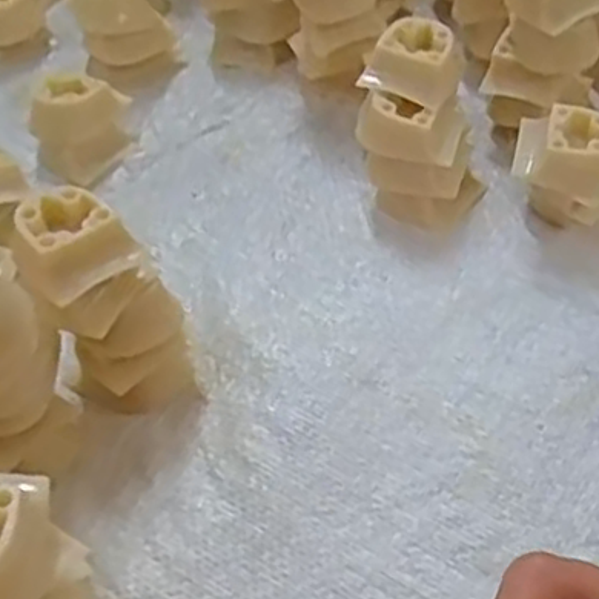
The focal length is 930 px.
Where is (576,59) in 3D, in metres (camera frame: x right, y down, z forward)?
(0.124, -0.107, 0.420)

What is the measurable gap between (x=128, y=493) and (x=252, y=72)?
269 millimetres

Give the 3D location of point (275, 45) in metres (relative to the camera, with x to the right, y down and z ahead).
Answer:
(-0.011, -0.134, 0.525)

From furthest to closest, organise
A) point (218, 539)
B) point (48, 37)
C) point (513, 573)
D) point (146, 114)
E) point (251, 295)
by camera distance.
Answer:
1. point (48, 37)
2. point (146, 114)
3. point (251, 295)
4. point (218, 539)
5. point (513, 573)

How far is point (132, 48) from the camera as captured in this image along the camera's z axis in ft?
1.712

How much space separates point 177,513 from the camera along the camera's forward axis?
1.119 feet

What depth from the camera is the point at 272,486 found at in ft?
1.129

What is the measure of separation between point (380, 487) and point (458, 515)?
32 mm

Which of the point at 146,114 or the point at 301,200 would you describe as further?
the point at 146,114

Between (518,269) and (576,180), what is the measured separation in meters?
0.045

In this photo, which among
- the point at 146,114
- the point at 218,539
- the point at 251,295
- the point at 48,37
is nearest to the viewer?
the point at 218,539

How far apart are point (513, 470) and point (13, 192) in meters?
0.254

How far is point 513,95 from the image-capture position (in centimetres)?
43.9

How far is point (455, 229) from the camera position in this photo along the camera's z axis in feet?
1.388

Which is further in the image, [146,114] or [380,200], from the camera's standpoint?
[146,114]

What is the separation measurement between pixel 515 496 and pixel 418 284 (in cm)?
11.2

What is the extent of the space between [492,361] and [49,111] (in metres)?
0.246

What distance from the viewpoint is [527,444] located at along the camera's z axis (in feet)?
1.121

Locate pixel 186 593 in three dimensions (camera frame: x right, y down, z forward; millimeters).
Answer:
(-39, 102, 319)

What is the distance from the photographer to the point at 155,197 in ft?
1.527

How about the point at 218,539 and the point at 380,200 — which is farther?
the point at 380,200

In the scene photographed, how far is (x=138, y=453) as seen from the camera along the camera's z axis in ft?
1.194

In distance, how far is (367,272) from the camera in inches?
16.27
